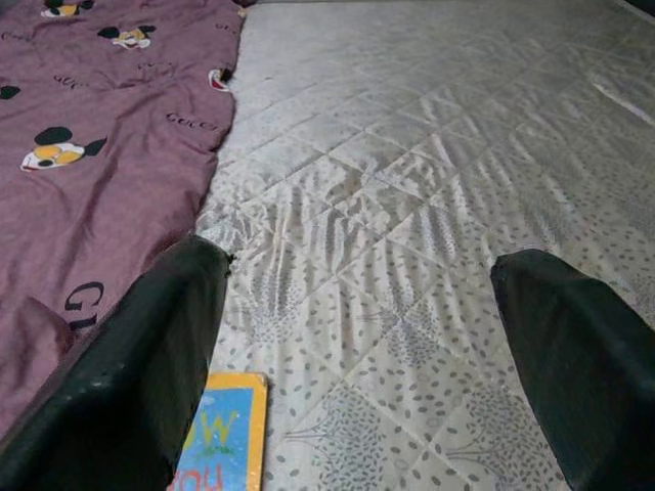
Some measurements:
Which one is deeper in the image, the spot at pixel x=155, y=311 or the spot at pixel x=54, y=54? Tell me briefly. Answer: Looks like the spot at pixel x=54, y=54.
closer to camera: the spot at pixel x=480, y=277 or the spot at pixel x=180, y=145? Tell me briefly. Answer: The spot at pixel x=480, y=277, I think.
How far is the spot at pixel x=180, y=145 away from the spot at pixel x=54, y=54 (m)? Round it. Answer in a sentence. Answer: I'd say 0.50 metres.
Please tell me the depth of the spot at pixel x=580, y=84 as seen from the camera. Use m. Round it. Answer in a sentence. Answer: Its depth is about 0.89 metres.
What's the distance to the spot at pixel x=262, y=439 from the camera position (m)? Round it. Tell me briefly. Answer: Around 0.38 metres.
